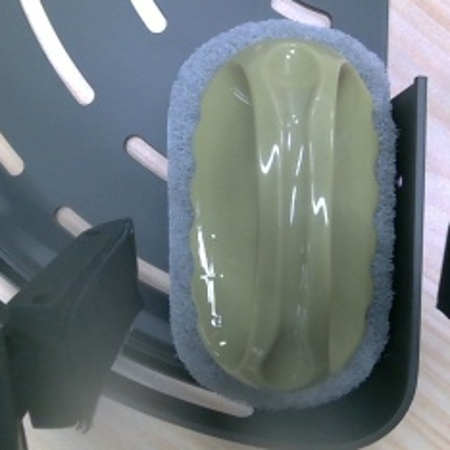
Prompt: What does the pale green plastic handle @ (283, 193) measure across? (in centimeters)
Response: Roughly 6.0 centimeters.

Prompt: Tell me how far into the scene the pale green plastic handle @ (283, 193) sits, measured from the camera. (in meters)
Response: It's about 0.121 meters away.

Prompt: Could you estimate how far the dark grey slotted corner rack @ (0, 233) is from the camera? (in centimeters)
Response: 16.8 centimeters from the camera.

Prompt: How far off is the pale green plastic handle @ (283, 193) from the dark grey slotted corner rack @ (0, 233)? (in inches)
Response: That's roughly 4.8 inches.

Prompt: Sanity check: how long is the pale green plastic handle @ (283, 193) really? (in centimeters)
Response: Around 10.7 centimeters, longest side.

